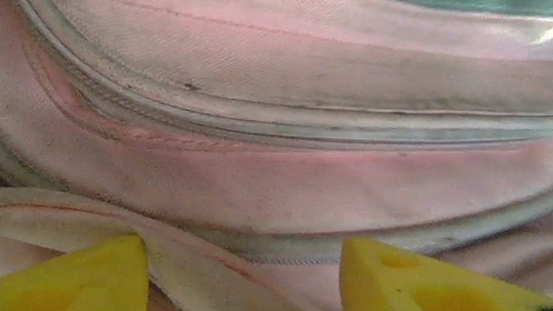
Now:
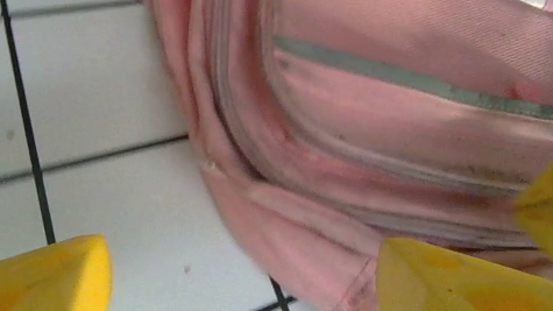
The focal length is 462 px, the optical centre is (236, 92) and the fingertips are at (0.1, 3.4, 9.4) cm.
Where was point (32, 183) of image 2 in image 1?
out of view
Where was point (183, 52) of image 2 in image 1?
out of view
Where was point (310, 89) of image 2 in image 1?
out of view
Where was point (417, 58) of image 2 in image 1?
out of view
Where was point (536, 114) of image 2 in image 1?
[504, 9]
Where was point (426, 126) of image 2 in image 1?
[350, 45]
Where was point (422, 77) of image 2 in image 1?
out of view
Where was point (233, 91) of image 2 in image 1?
out of view
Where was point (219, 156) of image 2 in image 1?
out of view
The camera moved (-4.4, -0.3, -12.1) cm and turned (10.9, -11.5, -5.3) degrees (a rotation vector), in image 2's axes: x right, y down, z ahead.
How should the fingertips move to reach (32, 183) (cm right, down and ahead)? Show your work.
Same point in image 1: out of view, so can't triangulate
Depth ~ 22.9 cm
Right of the camera = (x - centre x) * depth / focal length = (32 - 236) * 22.9 / 462 = -10.1 cm
Down from the camera = (y - centre y) * depth / focal length = (183 - 92) * 22.9 / 462 = 4.5 cm
Offset = (right, down, depth) - fingertips = (-10.1, 4.5, 22.9) - (0.1, 3.4, 9.4) = (-10.2, 1.1, 13.5) cm
If I closed now, would that point be between the fingertips? no
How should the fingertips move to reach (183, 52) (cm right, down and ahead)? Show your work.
Same point in image 1: out of view, so can't triangulate
Depth ~ 26.8 cm
Right of the camera = (x - centre x) * depth / focal length = (183 - 236) * 26.8 / 462 = -3.1 cm
Down from the camera = (y - centre y) * depth / focal length = (52 - 92) * 26.8 / 462 = -2.3 cm
Offset = (right, down, depth) - fingertips = (-3.1, -2.3, 26.8) - (0.1, 3.4, 9.4) = (-3.2, -5.7, 17.4) cm
If I closed now, would that point be between the fingertips? no
